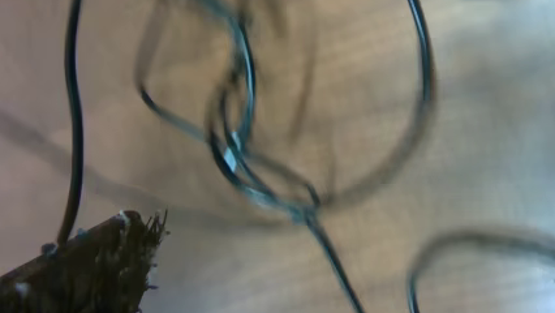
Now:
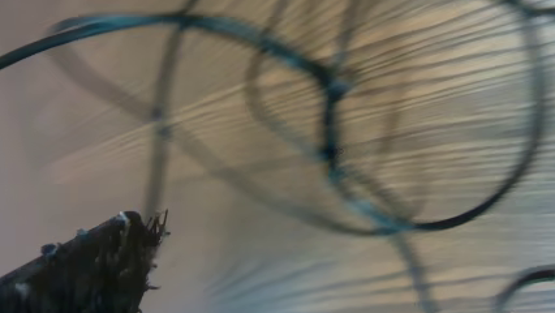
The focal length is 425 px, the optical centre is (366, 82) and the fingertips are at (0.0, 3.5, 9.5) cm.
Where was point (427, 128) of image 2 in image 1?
[329, 110]
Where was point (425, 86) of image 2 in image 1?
[322, 67]
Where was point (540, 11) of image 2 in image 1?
out of view
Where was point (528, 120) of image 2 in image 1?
[419, 91]
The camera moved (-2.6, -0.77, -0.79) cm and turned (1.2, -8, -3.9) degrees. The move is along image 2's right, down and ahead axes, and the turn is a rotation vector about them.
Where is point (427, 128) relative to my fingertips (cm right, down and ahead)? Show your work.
Match in image 1: (329, 110)
Lens distortion: small
Without the rotation = (329, 110) rotated by (-1.2, 8, 3.9) degrees = (386, 118)
Shift in x = 386 - 427 = -41 px
Pixels from centre = 386 - 366 = 20 px
Depth = (focal length * move right - pixels from centre * move ahead) / shift = (425 * (-2.6) - 20 * (-0.79)) / (-41) = (-1105 - (-15.8)) / (-41) = -1089.2 / (-41) = 26.6 cm
Right of the camera = (x - centre x) * depth / focal length = (427 - 366) * 26.6 / 425 = 3.8 cm
Down from the camera = (y - centre y) * depth / focal length = (128 - 82) * 26.6 / 425 = 2.9 cm
Offset = (right, down, depth) - fingertips = (3.8, 2.9, 26.6) - (0.0, 3.5, 9.5) = (3.8, -0.6, 17.1) cm
Would closing now pinch that exact spot? no
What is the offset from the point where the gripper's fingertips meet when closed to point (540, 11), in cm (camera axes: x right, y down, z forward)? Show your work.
Match in image 1: out of view, so can't triangulate
Depth: about 22.1 cm
Right of the camera = (x - centre x) * depth / focal length = (540 - 366) * 22.1 / 425 = 9.0 cm
Down from the camera = (y - centre y) * depth / focal length = (11 - 82) * 22.1 / 425 = -3.7 cm
Offset = (right, down, depth) - fingertips = (9.0, -3.7, 22.1) - (0.0, 3.5, 9.5) = (9.0, -7.2, 12.6) cm
Would closing now pinch that exact spot? no
